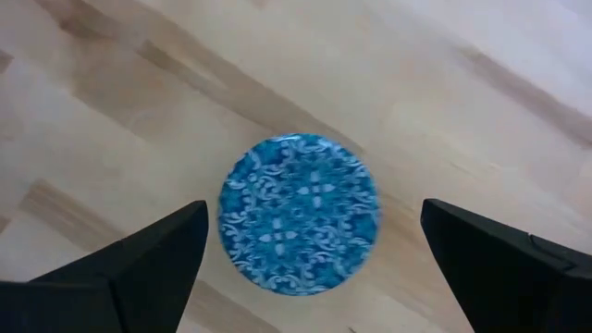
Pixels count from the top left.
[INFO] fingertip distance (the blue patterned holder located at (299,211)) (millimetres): 10
